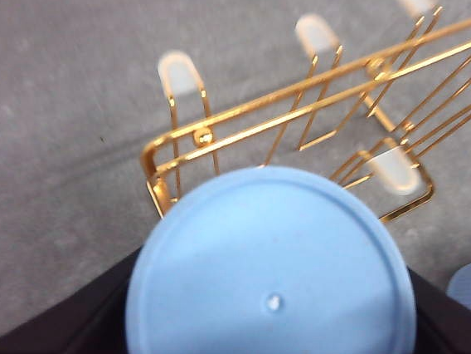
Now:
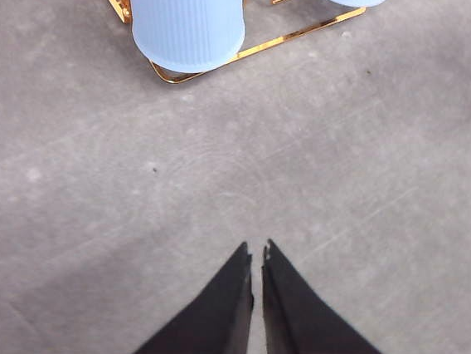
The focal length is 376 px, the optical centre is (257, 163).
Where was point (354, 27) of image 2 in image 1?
[421, 220]
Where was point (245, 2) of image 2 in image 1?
hidden
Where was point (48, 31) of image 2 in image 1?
[88, 243]
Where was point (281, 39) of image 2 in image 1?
hidden
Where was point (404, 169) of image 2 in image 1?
out of view
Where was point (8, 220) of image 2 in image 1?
out of view
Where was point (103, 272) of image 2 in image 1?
out of view
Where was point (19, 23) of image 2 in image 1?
[58, 232]
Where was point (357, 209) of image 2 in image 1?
out of view
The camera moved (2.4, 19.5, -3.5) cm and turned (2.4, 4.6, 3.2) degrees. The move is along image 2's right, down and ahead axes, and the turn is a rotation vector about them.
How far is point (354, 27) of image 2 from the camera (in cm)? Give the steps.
Match in image 1: (421, 220)
Lens distortion: small
Without the rotation = (421, 220) rotated by (-2.4, -4.6, -3.2) degrees = (390, 226)
Shift in y = 226 - 27 = 199 px
Pixels from centre = 226 - 163 = 63 px
Depth = (focal length · move down - pixels from centre · move ahead) / shift = (376 · 19.5 - 63 · (-3.5)) / 199 = (7332 - (-220.5)) / 199 = 7552.5 / 199 = 38.0 cm
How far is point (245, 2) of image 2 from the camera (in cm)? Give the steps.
Match in image 1: hidden, so can't triangulate
Depth ≈ 37.3 cm
